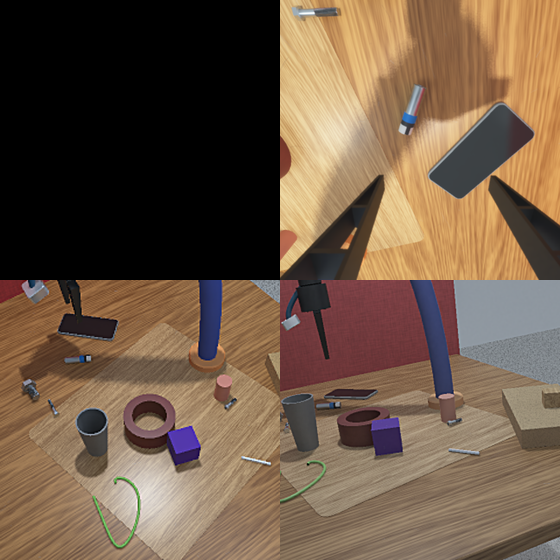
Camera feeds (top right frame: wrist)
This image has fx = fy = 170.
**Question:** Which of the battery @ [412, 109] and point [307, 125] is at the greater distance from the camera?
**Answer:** Point [307, 125]

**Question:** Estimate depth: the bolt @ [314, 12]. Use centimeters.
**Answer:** 18.1 centimeters

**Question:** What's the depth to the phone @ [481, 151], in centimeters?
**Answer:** 23.7 centimeters

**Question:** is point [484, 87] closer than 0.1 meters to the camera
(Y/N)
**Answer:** N

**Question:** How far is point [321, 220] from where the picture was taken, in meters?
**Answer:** 0.312 meters

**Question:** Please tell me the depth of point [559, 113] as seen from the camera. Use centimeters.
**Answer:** 22.0 centimeters

